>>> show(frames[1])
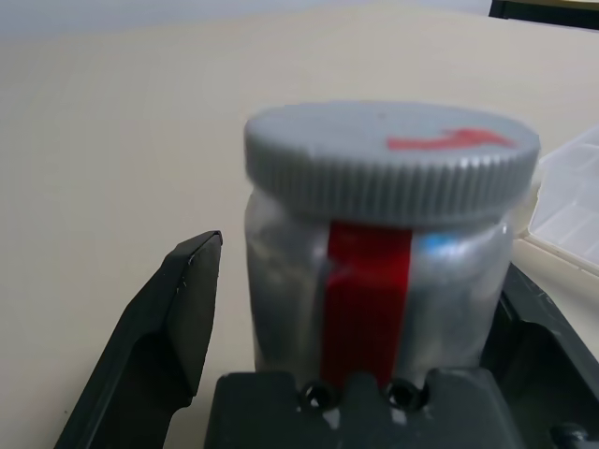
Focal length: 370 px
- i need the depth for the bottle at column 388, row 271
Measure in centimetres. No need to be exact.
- 7 centimetres
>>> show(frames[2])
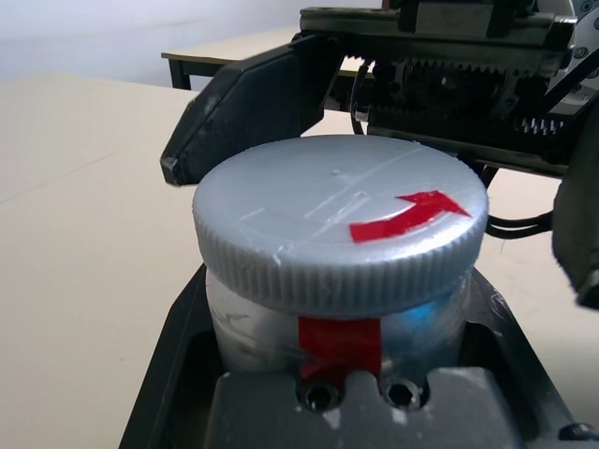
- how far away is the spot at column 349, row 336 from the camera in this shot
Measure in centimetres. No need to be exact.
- 7 centimetres
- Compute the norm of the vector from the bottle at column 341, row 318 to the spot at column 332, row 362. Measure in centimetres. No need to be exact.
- 1 centimetre
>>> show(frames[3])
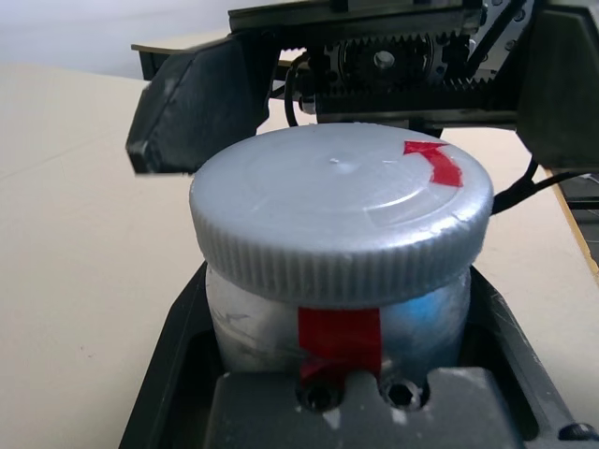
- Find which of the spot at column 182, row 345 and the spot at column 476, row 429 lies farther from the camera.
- the spot at column 182, row 345
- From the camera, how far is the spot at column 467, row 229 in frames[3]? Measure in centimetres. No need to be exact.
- 6 centimetres
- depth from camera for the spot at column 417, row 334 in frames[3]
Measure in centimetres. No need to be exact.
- 7 centimetres
